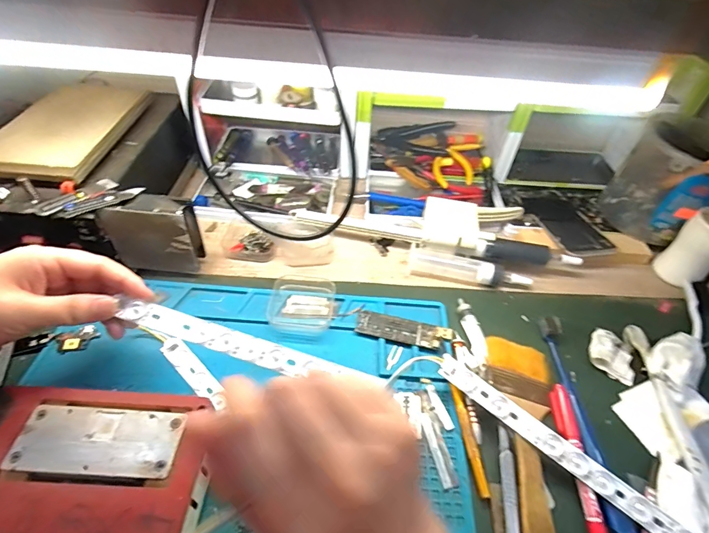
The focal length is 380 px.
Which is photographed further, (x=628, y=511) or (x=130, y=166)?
(x=130, y=166)

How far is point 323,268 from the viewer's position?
17.36 inches

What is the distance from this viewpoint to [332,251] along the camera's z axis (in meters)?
0.455

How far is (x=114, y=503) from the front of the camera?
0.741ft

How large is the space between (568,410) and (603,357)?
7.2 centimetres

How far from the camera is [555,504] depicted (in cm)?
28.8

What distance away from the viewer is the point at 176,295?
397 millimetres

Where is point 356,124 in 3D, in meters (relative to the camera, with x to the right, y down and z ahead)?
(0.003, -0.183, 0.490)

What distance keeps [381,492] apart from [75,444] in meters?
0.209

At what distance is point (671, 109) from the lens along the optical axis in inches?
18.40

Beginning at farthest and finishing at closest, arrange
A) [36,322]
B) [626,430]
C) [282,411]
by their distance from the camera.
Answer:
1. [626,430]
2. [36,322]
3. [282,411]

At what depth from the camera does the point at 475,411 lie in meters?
0.328

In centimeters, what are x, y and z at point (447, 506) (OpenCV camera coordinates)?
(7.0, 18.0, 28.5)

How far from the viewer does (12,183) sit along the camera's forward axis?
365mm

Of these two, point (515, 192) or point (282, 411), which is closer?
point (282, 411)

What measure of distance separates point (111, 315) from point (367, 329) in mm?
218

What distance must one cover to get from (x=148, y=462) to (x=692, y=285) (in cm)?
55.3

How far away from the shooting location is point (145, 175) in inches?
16.88

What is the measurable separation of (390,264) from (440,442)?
0.206m

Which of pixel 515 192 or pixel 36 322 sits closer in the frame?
pixel 36 322

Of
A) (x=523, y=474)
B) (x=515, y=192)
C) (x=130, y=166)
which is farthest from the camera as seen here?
(x=515, y=192)

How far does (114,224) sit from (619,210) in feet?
1.873

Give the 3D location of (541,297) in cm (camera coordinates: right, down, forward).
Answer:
(20.9, 3.5, 42.6)
